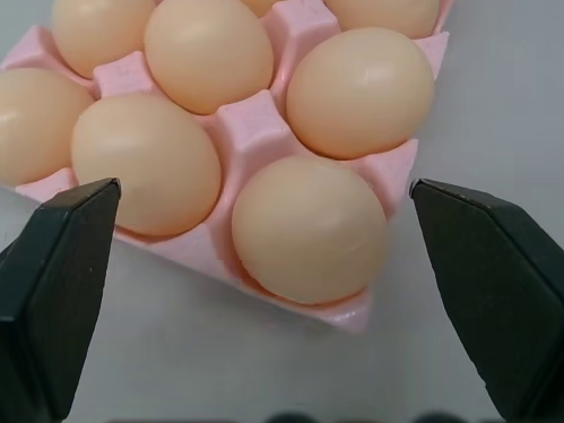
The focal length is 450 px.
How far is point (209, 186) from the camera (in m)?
0.123
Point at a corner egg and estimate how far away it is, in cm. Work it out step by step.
Location: (309, 226)
Opposite edges: (232, 230), (387, 230)
Apparent size = 387 − 232 = 155 px
Actual size ≈ 3.8 cm
Distance from the camera = focal length × actual size / apparent size = 450 × 3.8 / 155 = 11.0 cm
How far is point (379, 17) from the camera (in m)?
0.144
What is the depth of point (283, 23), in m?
0.146
